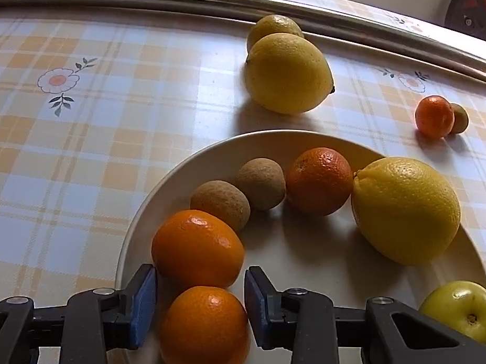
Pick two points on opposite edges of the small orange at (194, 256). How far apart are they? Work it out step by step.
Real size ≈ 3.2 cm
Edges: (179, 283), (218, 218)
Apparent size = √((218 − 179)² + (283 − 218)²) = 76 px
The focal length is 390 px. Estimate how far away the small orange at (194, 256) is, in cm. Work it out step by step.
Depth = focal length × real size / apparent size = 390 × 3.2 / 76 = 16.4 cm
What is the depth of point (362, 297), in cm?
18.4
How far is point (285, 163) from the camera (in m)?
0.22
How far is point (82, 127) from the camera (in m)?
0.24
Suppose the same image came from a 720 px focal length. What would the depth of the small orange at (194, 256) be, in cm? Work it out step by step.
Depth = focal length × real size / apparent size = 720 × 3.2 / 76 = 30.3 cm
